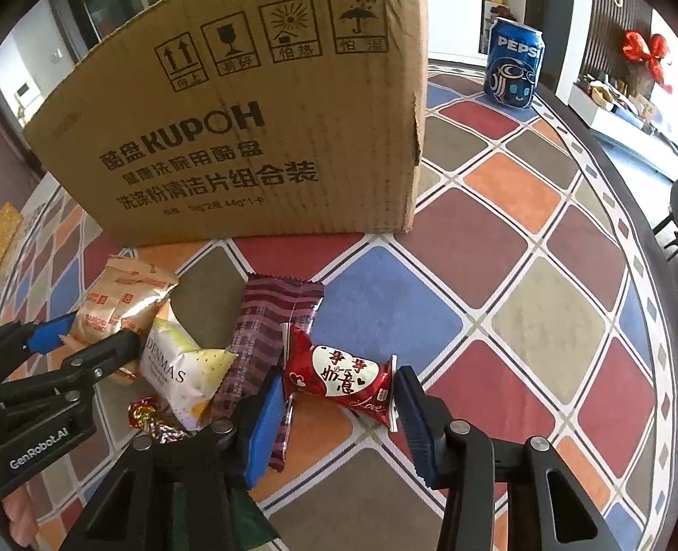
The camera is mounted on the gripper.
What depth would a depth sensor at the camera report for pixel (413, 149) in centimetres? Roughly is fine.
11 cm
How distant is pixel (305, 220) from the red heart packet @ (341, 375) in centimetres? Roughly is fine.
9 cm
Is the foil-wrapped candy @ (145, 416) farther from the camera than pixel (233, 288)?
no
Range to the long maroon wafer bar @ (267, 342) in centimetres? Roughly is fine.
13 cm
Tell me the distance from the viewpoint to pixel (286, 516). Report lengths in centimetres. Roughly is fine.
9 cm
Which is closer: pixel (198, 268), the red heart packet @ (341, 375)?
the red heart packet @ (341, 375)
